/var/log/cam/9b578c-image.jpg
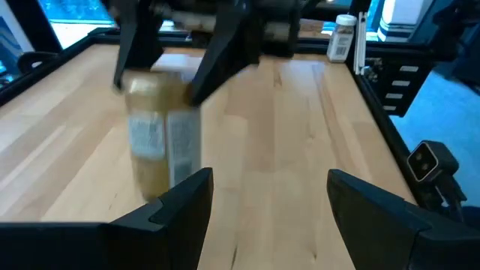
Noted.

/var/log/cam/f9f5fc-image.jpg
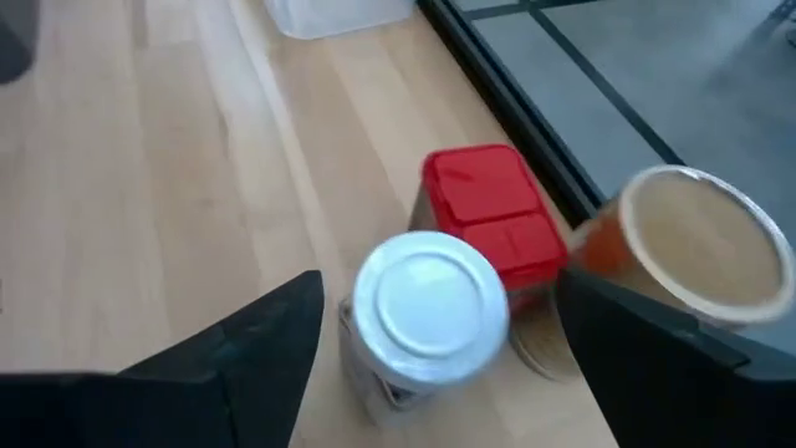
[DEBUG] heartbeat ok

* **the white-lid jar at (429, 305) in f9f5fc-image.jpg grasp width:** 4.4 cm
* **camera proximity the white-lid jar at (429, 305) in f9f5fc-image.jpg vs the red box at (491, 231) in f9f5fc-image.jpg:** the white-lid jar
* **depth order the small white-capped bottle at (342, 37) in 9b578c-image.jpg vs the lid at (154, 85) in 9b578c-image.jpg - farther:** the small white-capped bottle
